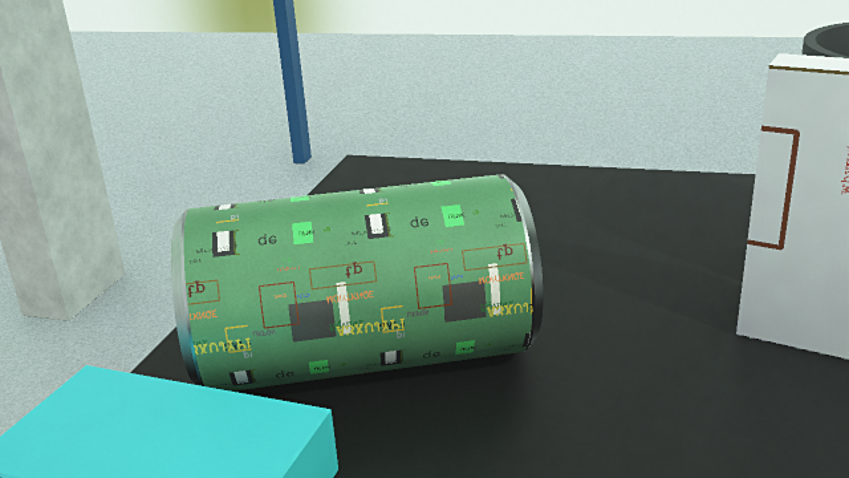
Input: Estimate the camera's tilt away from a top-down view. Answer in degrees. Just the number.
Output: 64
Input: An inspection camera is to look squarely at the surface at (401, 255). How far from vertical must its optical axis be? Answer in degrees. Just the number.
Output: 49
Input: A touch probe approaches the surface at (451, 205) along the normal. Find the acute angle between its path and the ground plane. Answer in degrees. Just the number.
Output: 70
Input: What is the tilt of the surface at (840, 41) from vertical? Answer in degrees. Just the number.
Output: 0
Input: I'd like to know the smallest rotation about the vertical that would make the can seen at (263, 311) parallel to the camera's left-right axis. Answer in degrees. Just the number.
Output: 9
